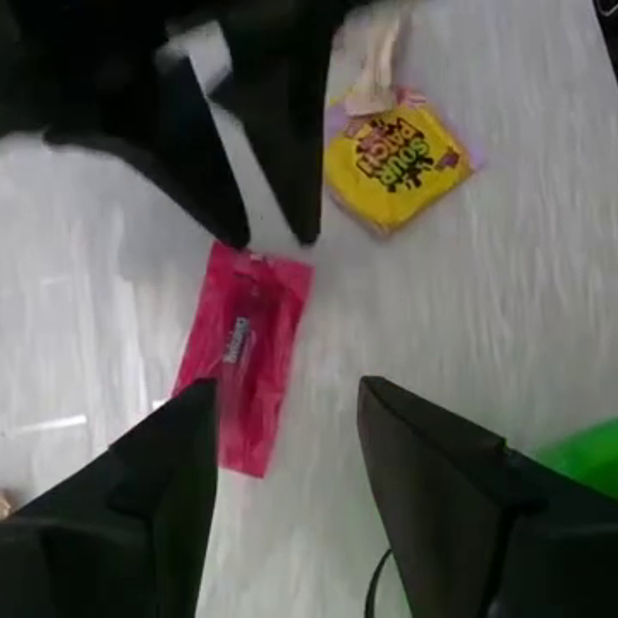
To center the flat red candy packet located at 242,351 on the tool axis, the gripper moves 0.3 inches to the left and 2.4 inches down.
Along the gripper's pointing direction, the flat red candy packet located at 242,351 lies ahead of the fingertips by 6.6 inches.
